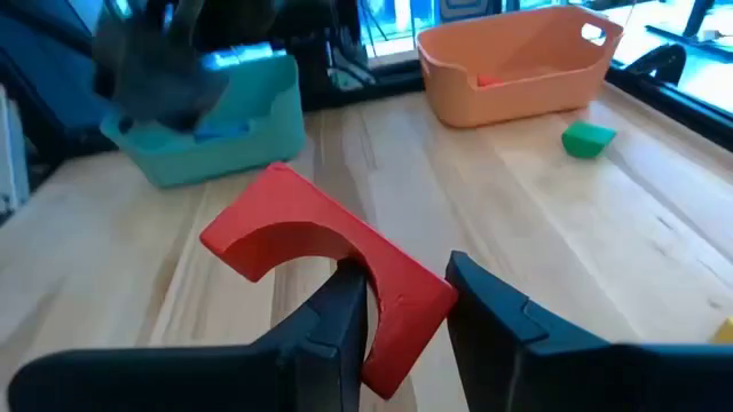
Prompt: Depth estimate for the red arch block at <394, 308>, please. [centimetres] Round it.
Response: 8 cm.

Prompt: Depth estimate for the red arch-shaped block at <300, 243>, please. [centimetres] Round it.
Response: 10 cm.

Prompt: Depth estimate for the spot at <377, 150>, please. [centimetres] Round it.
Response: 41 cm.

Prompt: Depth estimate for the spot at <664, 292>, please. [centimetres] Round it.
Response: 23 cm.

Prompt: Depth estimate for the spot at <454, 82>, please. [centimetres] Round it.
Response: 38 cm.

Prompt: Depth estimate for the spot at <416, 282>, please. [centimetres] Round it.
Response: 9 cm.

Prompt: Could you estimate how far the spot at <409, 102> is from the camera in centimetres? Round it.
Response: 50 cm.

